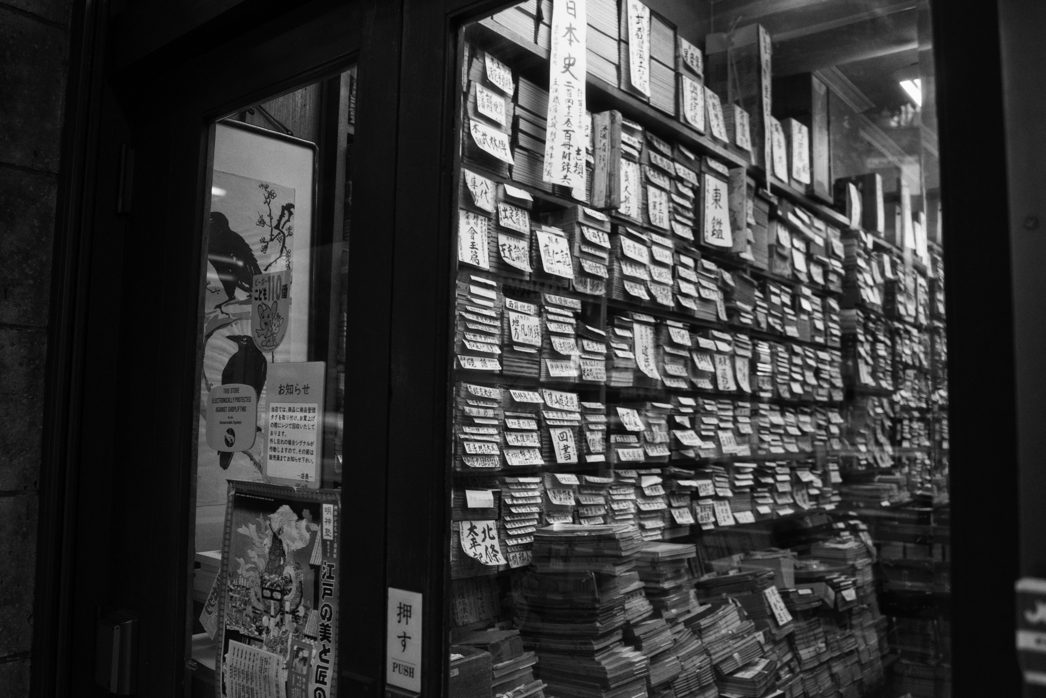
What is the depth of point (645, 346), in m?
2.747
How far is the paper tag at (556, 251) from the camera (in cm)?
241.0
